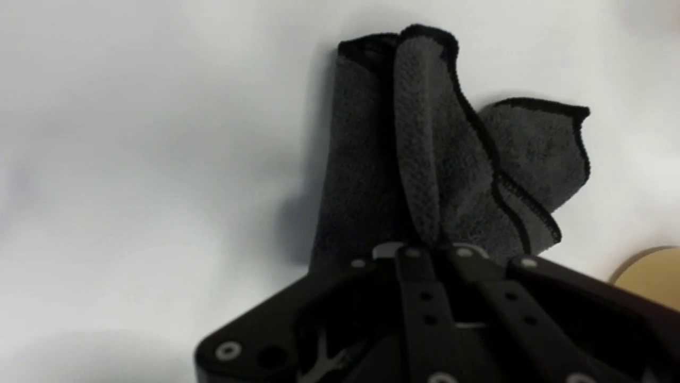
The estimated depth of the spot at pixel (464, 334) from the camera is 9.2cm.
distance from the spot at pixel (475, 127) to the towel at (420, 144) is roughly 4.0cm
The spot at pixel (168, 263) lies at a distance from the spot at pixel (155, 89) of about 9.0cm.
The camera is separated from the towel at (420, 144) by 15.4cm.
Weighing the spot at pixel (361, 357) against the spot at pixel (475, 127) for camera distance, the nearer is the spot at pixel (361, 357).
The z-distance from the camera to the spot at pixel (587, 158) is 20.6cm.
The z-distance from the camera to the spot at pixel (452, 75) is 18.5cm.
Along the camera's viewing axis, the spot at pixel (155, 89) is 19.8cm out.
